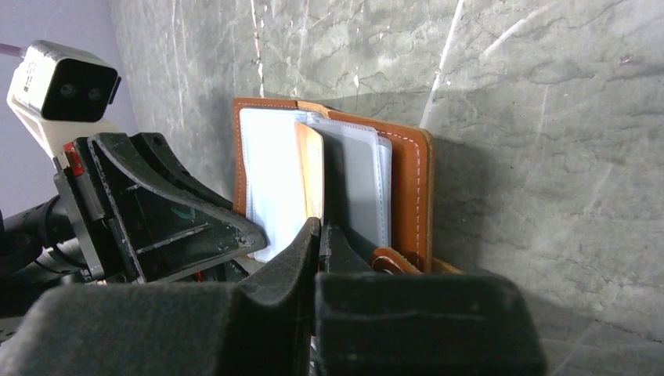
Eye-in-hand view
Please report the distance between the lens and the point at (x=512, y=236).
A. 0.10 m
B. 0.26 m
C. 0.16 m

A

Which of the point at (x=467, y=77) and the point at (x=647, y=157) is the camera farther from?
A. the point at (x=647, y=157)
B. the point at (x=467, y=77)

B

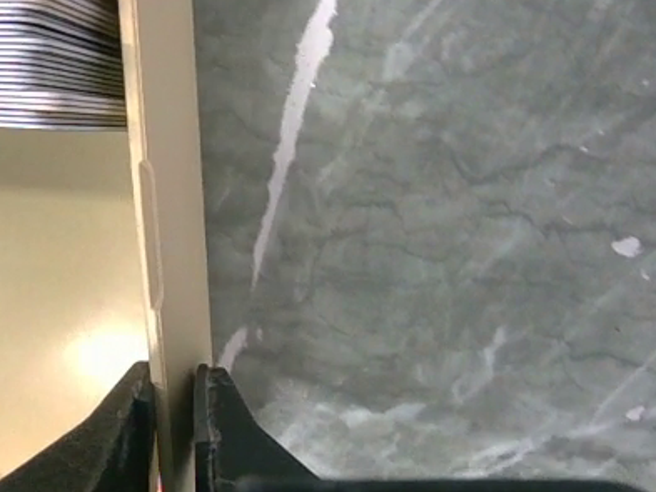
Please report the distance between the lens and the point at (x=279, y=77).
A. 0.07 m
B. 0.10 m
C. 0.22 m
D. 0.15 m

D

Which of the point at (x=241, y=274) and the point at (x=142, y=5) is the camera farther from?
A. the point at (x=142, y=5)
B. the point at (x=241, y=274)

B

